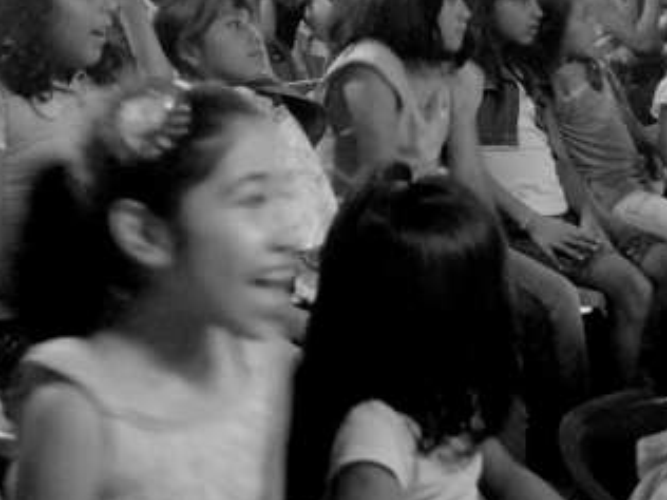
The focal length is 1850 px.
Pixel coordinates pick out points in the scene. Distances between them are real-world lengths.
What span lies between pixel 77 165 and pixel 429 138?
1978mm

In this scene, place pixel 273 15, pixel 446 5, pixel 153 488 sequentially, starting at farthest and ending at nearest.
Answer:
pixel 273 15 → pixel 446 5 → pixel 153 488

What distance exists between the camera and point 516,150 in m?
3.95

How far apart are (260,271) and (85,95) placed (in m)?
1.27

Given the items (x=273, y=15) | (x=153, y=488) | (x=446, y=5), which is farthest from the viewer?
(x=273, y=15)

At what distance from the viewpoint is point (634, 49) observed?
5.56 metres

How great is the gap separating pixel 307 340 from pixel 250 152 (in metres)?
0.45

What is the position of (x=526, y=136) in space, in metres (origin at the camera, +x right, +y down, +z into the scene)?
(0.41, -0.24, 3.98)

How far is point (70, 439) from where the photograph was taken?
153 centimetres

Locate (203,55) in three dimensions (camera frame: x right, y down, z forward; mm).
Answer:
(-252, -379, 3600)

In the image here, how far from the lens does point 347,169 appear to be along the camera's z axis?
3.67 m

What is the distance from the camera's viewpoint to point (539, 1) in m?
4.16

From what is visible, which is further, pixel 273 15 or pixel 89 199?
pixel 273 15

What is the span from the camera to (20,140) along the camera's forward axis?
275 cm

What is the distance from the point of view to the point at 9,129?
9.04 ft

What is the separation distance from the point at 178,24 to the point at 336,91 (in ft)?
1.11

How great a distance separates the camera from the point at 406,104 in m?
3.59

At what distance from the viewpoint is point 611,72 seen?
4.55 meters

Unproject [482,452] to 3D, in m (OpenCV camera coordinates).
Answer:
(0.17, 0.23, 2.14)

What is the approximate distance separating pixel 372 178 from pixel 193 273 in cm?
57

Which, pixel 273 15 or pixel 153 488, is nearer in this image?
pixel 153 488

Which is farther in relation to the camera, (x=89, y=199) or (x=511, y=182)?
(x=511, y=182)

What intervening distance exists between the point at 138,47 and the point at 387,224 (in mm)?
1706
